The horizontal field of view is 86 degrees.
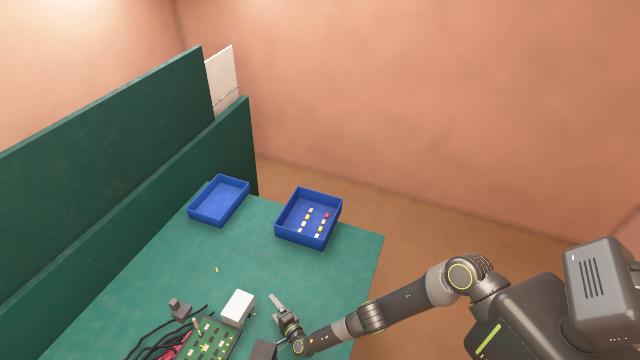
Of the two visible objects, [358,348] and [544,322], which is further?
[358,348]

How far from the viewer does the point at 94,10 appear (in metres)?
2.083

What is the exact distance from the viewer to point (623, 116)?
2046mm

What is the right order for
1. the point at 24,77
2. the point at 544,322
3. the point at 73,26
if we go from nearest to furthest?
the point at 544,322, the point at 24,77, the point at 73,26

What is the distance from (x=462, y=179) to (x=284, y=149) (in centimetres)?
156.2

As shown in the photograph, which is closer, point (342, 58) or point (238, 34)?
point (342, 58)

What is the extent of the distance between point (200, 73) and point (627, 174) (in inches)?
107.95

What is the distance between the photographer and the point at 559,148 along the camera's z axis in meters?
2.294

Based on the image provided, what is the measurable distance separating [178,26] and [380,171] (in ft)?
6.701

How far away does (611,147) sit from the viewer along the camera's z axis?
85.68 inches

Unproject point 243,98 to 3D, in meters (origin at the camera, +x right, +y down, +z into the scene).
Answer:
(-0.511, -0.545, 2.282)

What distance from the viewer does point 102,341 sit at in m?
1.286

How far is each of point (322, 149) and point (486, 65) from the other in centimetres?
142.3

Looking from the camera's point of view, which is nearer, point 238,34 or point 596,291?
point 596,291

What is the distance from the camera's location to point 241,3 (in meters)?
2.452

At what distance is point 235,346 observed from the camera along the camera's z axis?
1.293 m

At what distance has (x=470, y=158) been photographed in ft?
8.437

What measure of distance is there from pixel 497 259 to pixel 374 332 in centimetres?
190.8

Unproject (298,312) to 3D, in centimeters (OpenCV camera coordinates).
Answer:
(-8.8, 54.5, 140.4)

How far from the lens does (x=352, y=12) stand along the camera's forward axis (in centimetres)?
222.3

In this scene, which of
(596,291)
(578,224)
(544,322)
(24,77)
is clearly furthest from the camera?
(578,224)

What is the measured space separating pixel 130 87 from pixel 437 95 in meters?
1.869

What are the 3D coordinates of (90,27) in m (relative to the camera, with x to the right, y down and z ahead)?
(-1.403, -0.932, 2.088)
